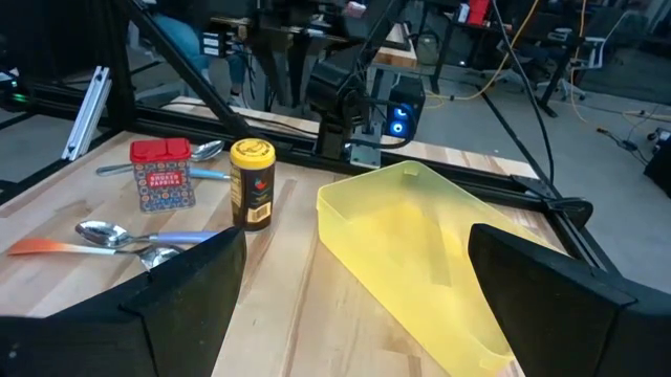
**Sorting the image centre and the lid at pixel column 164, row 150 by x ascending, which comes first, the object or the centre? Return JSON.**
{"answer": "the object"}

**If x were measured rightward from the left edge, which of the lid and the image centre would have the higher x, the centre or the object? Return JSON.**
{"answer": "the centre"}

